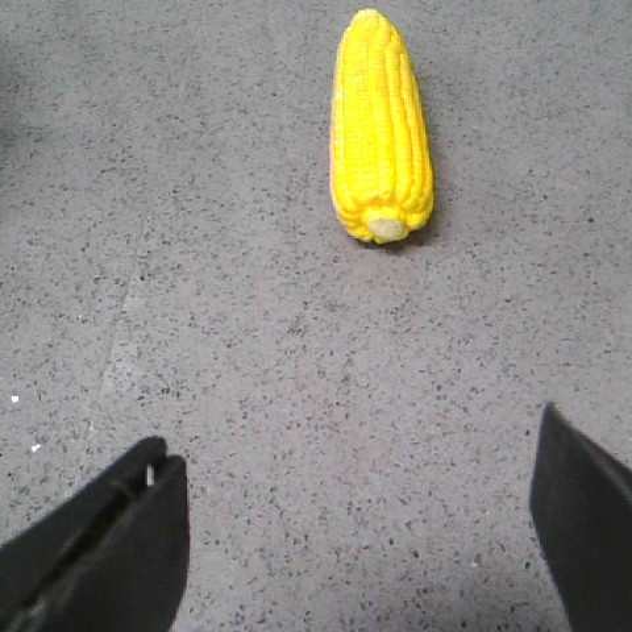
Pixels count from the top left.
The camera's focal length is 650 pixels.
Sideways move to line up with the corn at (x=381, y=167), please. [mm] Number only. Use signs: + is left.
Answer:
-13
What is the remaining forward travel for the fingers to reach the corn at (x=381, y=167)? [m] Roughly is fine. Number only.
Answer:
0.21
